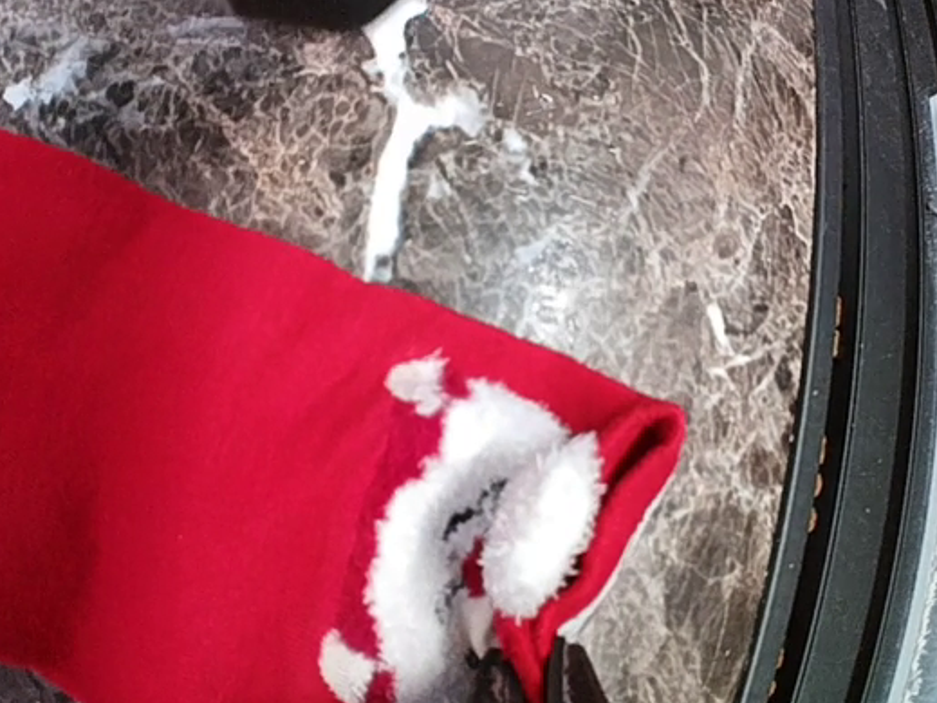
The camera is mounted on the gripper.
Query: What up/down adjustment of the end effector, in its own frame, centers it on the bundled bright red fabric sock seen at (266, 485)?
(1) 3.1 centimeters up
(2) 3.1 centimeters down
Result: 1
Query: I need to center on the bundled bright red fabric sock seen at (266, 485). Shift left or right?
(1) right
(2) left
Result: 2
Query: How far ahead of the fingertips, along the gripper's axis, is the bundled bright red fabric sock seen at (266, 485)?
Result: 0.7 centimeters
